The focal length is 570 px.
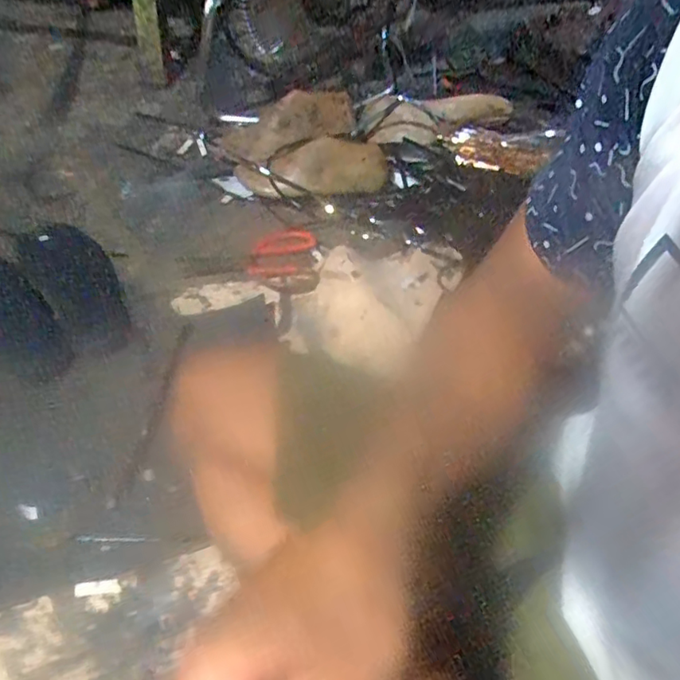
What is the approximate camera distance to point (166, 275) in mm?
730

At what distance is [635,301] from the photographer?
25.1 centimetres

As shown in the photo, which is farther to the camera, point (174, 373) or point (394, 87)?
point (394, 87)

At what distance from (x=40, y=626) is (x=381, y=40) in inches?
39.00

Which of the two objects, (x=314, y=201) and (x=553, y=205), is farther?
(x=314, y=201)

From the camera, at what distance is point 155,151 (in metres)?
0.911

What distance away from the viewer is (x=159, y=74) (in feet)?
3.199

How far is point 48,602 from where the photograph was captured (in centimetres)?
49.4

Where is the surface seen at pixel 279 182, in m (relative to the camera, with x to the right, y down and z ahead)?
(-0.090, -0.235, 0.852)

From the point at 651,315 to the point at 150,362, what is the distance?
0.524 metres

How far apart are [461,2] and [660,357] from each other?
113.5 centimetres

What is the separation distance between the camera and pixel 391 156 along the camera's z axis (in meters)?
0.883

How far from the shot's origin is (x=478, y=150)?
0.885 m

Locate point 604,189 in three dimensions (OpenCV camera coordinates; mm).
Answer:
(130, -74, 280)

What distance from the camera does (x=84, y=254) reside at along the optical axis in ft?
2.322

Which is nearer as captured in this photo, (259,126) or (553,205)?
(553,205)

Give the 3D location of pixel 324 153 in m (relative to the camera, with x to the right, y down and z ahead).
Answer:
(-0.023, -0.279, 0.851)

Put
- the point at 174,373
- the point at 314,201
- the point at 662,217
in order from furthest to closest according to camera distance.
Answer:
the point at 314,201, the point at 174,373, the point at 662,217

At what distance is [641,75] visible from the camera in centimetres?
24.1

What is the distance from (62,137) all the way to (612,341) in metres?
0.893

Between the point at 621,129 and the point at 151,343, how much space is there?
52.5cm

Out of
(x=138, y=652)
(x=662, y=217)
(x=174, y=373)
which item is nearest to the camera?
(x=662, y=217)

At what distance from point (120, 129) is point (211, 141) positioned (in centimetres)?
13.7
